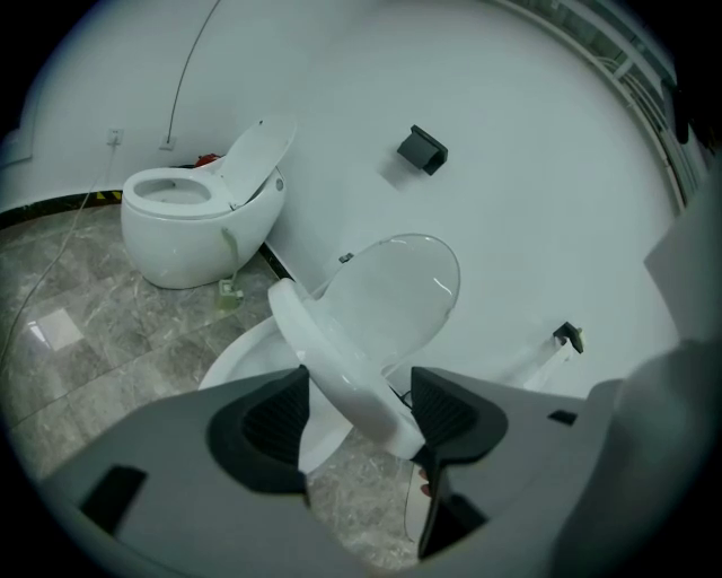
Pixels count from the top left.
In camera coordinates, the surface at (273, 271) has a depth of 107cm.
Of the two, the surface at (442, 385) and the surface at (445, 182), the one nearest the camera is the surface at (442, 385).
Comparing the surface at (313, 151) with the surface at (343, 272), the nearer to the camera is the surface at (343, 272).
